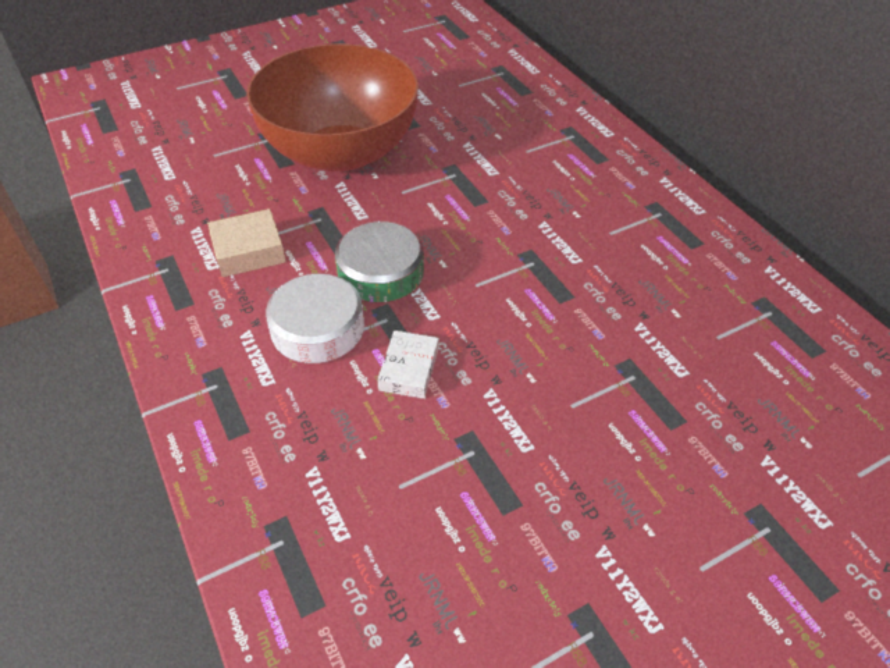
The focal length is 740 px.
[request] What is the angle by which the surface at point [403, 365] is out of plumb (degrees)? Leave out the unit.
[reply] 90
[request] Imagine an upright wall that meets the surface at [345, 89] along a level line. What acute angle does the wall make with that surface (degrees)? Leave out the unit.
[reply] 36
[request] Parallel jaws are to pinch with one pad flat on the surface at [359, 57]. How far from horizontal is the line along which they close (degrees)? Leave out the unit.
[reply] 6
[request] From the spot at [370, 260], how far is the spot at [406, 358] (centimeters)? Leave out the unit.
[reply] 11.1
